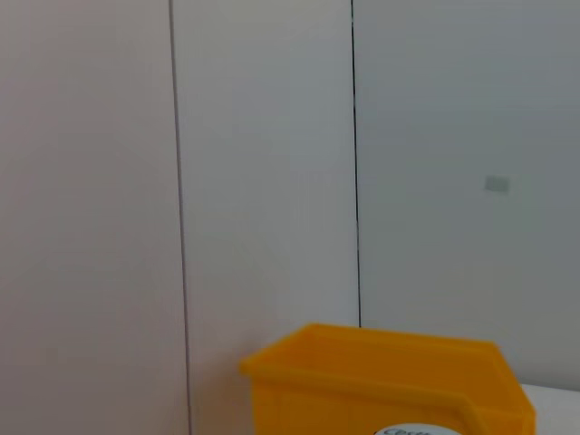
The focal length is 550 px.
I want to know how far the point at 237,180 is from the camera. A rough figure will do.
22 in, roughly.
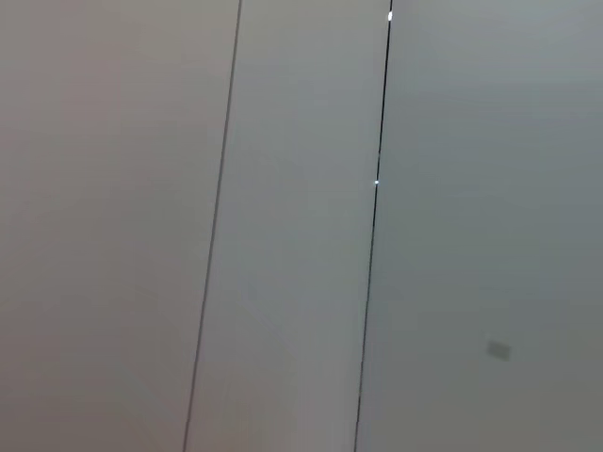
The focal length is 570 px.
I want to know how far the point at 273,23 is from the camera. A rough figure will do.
25 in, roughly.
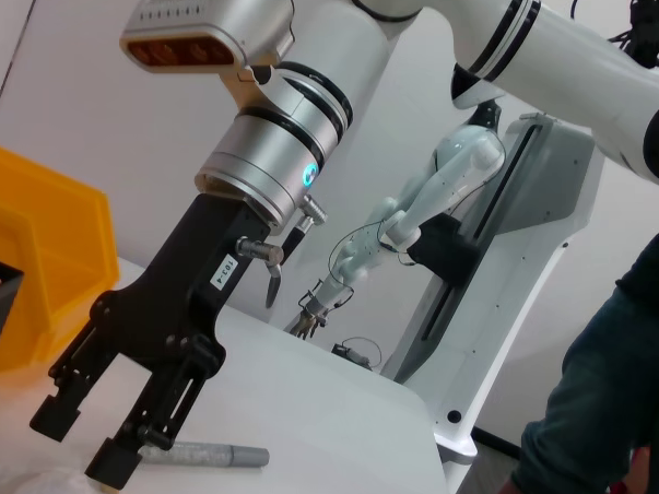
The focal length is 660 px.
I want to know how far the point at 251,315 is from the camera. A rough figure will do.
33 in, roughly.
